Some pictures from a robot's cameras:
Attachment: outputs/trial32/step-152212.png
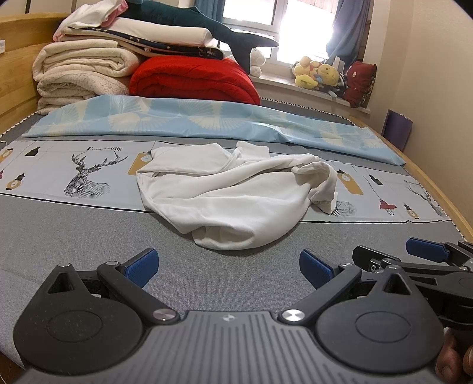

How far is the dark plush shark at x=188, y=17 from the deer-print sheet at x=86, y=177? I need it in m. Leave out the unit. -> 0.902
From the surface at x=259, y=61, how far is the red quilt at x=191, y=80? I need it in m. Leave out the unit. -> 0.753
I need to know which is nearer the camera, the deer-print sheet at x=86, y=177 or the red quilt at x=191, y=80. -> deer-print sheet
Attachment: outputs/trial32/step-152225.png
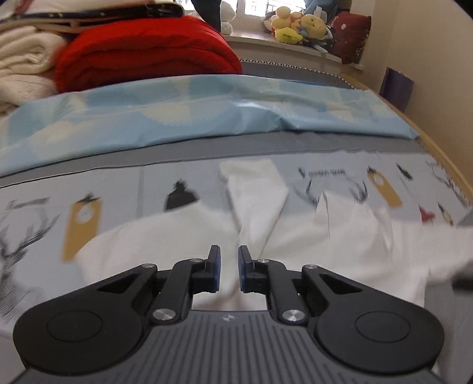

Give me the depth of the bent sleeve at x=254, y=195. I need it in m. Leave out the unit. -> 0.372
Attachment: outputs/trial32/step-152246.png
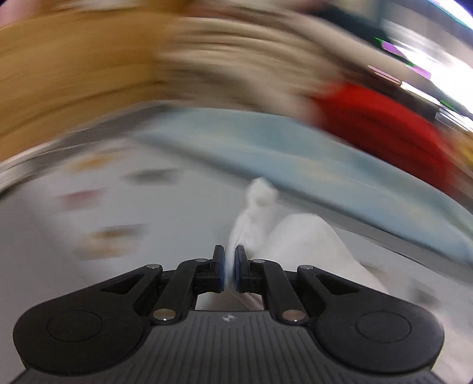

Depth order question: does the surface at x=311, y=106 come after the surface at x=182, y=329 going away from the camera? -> Yes.
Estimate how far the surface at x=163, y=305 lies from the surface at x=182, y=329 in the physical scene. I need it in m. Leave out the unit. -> 0.014
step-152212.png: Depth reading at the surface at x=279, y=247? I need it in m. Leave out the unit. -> 0.390
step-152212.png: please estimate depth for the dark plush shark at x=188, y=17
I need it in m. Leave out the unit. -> 0.786
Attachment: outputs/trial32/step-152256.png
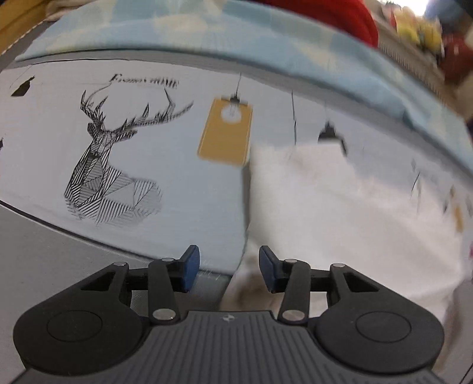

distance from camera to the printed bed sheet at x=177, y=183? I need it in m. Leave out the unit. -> 0.246
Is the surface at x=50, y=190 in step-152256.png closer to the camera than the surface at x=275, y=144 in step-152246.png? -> Yes.
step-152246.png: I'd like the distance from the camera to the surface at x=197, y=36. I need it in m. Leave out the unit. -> 0.654
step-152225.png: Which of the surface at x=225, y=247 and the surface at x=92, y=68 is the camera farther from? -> surface at x=92, y=68
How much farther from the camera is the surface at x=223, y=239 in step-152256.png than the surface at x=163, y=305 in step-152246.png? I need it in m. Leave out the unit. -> 0.166
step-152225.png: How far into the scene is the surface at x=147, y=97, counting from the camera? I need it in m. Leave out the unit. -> 0.505
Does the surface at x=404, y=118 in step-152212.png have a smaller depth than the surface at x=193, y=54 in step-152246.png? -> No.
